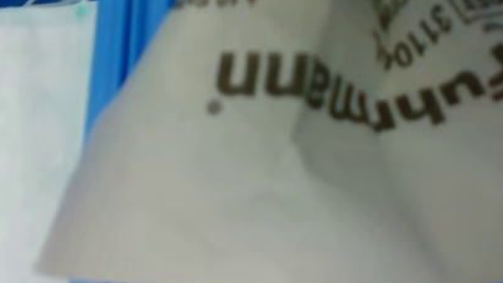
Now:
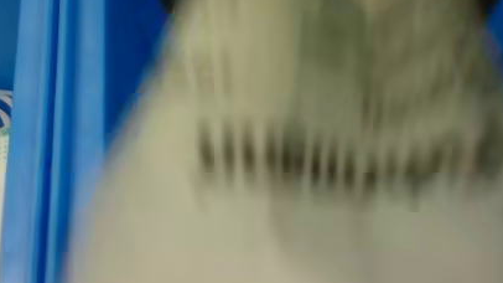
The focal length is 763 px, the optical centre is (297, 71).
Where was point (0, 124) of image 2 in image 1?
out of view
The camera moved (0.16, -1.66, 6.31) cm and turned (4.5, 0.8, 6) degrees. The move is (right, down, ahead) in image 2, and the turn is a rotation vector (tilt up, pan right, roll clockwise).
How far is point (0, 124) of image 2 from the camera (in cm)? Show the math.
Match in image 1: out of view, so can't triangulate
Depth by eye ≈ 32.0 cm
